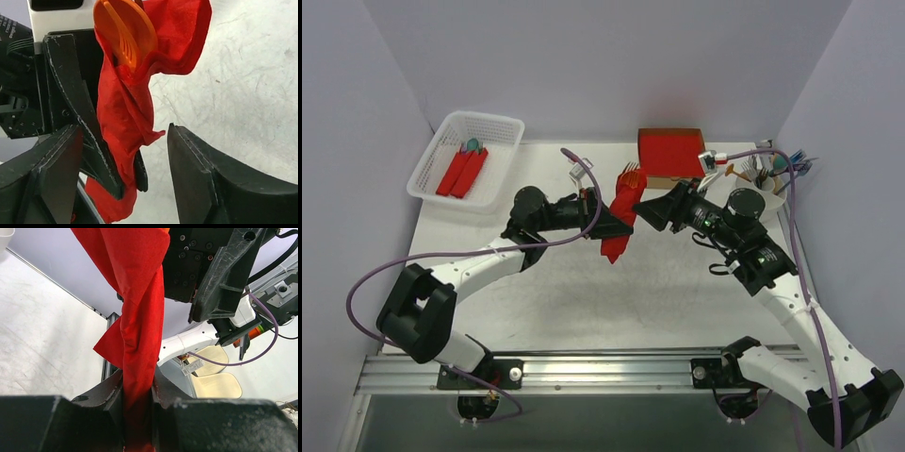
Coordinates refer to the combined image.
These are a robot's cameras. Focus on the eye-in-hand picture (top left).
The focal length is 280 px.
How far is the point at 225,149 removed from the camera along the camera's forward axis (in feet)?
1.59

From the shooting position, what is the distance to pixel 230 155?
0.48m

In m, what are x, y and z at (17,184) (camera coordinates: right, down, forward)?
(-0.033, 0.018, 0.069)

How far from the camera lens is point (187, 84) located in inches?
23.46

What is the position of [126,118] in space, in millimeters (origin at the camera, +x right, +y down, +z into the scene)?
(-13, 4, 163)

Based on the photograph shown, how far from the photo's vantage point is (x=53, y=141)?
10.9 cm

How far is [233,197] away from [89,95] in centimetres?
14.7

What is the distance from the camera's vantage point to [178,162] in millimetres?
125

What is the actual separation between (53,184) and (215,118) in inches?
17.95

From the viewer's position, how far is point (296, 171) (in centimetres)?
41.1

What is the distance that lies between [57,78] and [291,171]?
1.184 feet

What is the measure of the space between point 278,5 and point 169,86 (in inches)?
10.40

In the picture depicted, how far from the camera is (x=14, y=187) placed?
0.07 m

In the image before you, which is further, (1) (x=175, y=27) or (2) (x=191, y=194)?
(1) (x=175, y=27)

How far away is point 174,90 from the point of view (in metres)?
0.61

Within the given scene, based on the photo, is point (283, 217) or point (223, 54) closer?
point (283, 217)

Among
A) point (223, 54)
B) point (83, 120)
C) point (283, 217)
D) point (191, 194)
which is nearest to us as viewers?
point (283, 217)
